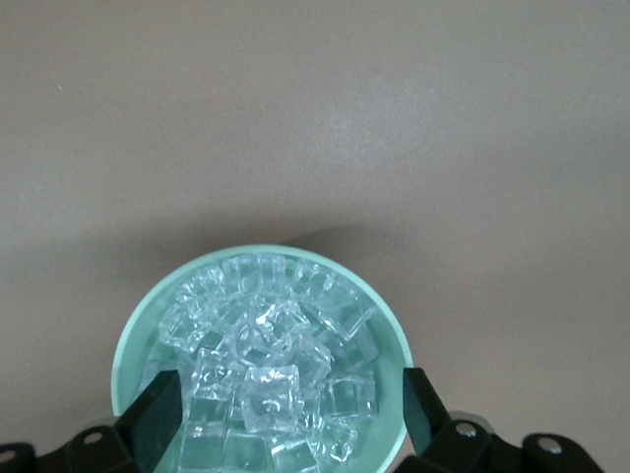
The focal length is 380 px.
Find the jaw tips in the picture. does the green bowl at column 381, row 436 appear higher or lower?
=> Lower
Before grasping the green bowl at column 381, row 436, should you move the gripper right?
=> Yes
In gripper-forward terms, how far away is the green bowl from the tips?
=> 1.5 centimeters
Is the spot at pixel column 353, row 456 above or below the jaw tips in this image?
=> Below
